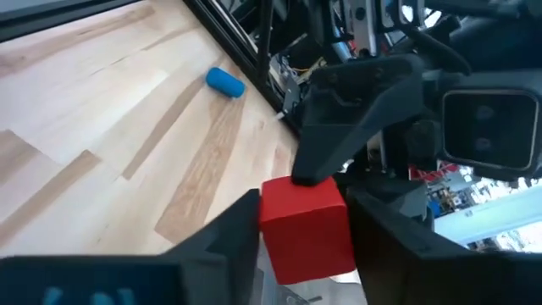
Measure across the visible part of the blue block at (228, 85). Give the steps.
Real size ≈ 6.5 cm
Opposite edges: (207, 73), (242, 93)
Size in the image = √((242 - 207)² + (93 - 73)²) = 40 px
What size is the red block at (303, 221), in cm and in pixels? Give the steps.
Real size ≈ 3.3 cm
Opposite edges: (298, 186), (312, 279)
Size in the image = √((312 - 298)² + (279 - 186)²) = 94 px
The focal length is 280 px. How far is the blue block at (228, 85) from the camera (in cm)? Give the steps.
Depth = focal length · real size / size in the image = 280 · 6.5 / 40 = 45.5 cm
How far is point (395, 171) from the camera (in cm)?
17.5
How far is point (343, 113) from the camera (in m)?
0.14
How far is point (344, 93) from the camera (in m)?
0.15
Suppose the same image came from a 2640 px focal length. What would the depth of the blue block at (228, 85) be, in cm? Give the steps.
Depth = focal length · real size / size in the image = 2640 · 6.5 / 40 = 429.0 cm
